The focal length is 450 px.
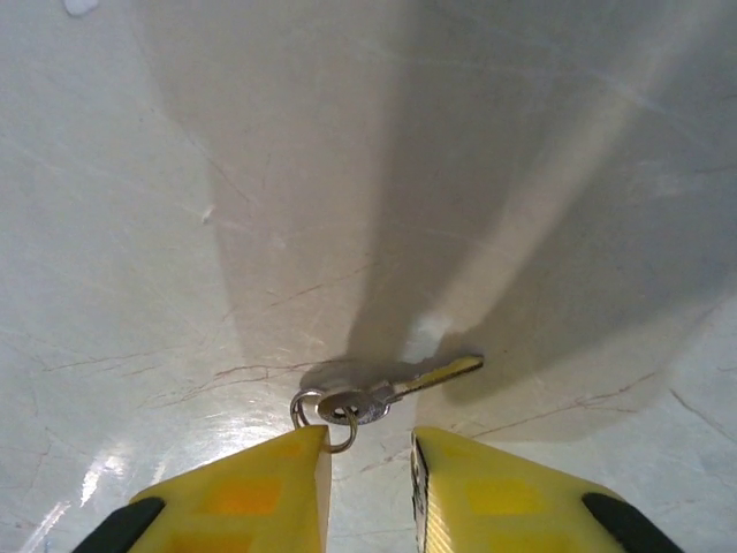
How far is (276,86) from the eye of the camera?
0.202ft

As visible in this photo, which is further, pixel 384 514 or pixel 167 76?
pixel 384 514

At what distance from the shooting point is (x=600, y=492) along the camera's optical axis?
0.07m

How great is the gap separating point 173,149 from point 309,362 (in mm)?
46

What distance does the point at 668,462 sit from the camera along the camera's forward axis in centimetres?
8.8

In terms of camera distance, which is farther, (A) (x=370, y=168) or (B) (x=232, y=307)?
(B) (x=232, y=307)

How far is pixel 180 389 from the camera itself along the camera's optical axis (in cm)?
10.3

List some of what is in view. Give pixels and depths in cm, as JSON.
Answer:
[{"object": "key", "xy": [392, 398], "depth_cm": 9.0}]

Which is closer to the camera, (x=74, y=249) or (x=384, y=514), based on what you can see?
(x=74, y=249)

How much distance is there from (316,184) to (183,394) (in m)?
0.06

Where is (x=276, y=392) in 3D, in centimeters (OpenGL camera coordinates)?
(-1.9, -2.5, -9.7)

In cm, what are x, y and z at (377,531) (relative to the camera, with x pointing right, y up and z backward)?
(0.4, -6.9, -12.3)

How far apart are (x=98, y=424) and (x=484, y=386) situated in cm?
9.9

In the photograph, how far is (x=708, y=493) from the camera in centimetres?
9.1

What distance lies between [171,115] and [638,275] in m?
0.07

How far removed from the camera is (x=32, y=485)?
0.474ft

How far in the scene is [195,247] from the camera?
79 mm

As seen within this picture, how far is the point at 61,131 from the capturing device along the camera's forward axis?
71mm
